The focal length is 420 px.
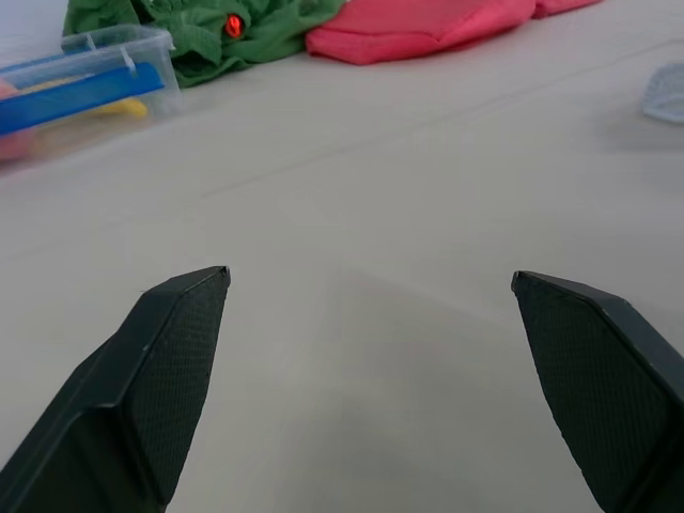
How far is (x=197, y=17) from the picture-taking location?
480 mm

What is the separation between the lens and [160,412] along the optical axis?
0.215 feet

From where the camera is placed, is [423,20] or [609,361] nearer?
[609,361]

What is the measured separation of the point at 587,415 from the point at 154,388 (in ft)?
0.23

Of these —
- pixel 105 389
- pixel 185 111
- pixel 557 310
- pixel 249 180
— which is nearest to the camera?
pixel 105 389

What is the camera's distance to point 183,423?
7.3 cm

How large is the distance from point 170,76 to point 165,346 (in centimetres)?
38.9

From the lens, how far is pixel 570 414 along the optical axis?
0.08 m

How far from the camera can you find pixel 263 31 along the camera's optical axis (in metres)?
0.53

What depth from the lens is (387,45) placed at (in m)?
0.47

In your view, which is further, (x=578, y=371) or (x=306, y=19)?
(x=306, y=19)

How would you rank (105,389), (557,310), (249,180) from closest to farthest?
(105,389), (557,310), (249,180)

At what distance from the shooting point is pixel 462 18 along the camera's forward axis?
17.60 inches

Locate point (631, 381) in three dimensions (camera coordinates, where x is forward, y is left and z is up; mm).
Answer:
(63, -44, -19)

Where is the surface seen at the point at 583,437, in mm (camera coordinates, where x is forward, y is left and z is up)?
(73, -42, -32)

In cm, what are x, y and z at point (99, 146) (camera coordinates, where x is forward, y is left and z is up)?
(38.3, 22.2, 10.2)

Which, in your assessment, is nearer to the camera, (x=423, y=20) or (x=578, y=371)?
(x=578, y=371)

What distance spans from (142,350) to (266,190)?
21.8 centimetres

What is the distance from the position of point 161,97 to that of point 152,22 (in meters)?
0.13

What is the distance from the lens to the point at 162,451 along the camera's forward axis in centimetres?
6.6

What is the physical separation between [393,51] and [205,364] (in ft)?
1.53

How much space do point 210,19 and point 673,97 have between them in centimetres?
46.1

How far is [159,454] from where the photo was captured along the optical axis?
65mm
